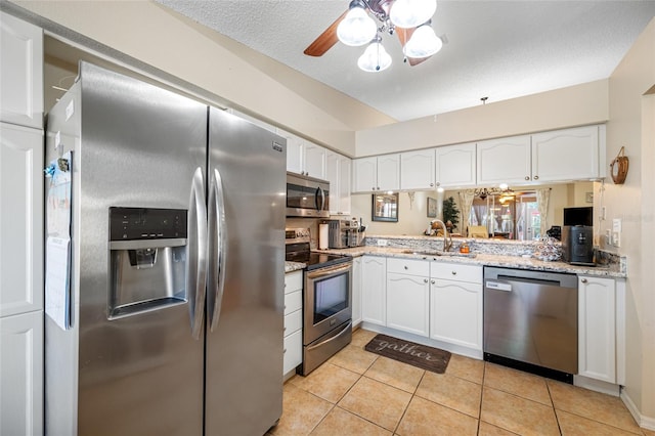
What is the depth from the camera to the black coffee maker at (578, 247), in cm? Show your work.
Edges: (578, 225), (578, 265)
Actual span across the line of sight ≈ 32.5 cm
Span in the image = 265 - 225 = 40 px
Focal length ≈ 270 px
Distance from the camera = focal length × actual span / span in the image = 270 × 32.5 / 40 = 219.4 cm
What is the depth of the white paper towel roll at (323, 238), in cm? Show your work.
Edges: (323, 223), (323, 250)
Actual span across the line of sight ≈ 32.5 cm
Span in the image = 250 - 223 = 27 px
Distance from the camera = focal length × actual span / span in the image = 270 × 32.5 / 27 = 325.0 cm
